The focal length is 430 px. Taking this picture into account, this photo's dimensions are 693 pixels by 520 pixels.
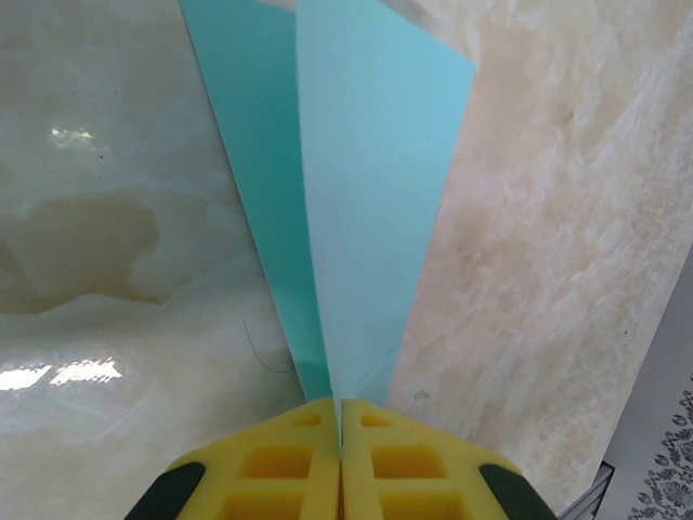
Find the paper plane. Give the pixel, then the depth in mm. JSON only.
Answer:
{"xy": [363, 185], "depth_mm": 138}

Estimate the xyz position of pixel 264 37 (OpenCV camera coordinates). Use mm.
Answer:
(-18, -55, 103)

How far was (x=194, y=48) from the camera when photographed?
0.309ft

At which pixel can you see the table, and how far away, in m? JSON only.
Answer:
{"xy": [541, 271], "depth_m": 0.245}

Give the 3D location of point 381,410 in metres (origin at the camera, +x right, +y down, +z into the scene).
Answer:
(0.008, 0.029, 0.084)

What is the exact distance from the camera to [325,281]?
139 mm

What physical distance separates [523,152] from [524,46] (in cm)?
4.5

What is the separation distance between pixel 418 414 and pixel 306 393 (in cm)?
7.9

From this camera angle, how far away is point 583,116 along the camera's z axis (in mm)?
218

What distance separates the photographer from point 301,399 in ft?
0.502

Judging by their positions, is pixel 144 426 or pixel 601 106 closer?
pixel 144 426

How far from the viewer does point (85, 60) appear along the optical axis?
0.273 feet

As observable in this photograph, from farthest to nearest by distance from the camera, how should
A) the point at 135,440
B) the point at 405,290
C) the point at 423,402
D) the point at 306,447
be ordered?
the point at 423,402 > the point at 405,290 > the point at 135,440 > the point at 306,447

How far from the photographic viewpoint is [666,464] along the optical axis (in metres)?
0.575

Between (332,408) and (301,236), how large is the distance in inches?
2.29

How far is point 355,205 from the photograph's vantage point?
13.8 centimetres

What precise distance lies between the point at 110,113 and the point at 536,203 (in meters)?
0.196

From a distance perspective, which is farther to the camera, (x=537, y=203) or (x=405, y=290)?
(x=537, y=203)

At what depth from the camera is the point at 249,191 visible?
4.44 inches
